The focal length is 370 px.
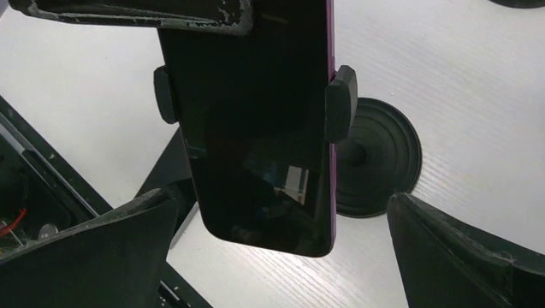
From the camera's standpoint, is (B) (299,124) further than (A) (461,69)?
No

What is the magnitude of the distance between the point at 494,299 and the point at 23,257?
0.316 feet

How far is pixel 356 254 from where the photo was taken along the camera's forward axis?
1.106 feet

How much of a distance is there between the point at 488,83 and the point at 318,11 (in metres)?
0.27

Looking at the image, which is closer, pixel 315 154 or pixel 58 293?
pixel 58 293

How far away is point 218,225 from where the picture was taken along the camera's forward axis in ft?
0.61

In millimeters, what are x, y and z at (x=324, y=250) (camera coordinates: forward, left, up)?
(172, -25, -45)

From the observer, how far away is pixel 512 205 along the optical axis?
301 millimetres

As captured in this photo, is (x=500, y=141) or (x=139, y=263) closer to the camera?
(x=139, y=263)

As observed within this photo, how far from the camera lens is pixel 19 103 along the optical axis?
20.39 inches

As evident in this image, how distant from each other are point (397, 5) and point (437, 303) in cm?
33.3

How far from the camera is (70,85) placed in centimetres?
49.1

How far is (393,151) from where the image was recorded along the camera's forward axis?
335 millimetres

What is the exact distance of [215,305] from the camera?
375 millimetres

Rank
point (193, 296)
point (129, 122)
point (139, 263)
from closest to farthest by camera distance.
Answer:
point (139, 263) < point (193, 296) < point (129, 122)

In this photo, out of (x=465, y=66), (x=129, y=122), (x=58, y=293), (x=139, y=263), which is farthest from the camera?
(x=129, y=122)

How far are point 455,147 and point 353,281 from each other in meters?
0.15

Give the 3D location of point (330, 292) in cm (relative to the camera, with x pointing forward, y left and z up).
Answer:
(33.9, -5.4, -12.8)

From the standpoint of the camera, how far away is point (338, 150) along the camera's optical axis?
0.35 meters

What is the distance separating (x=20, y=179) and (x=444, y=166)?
488 mm

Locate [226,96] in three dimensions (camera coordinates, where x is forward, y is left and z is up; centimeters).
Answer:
(14.9, 1.8, 2.3)

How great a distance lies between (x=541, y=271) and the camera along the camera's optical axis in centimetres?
6.6

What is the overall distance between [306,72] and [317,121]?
1.9 cm
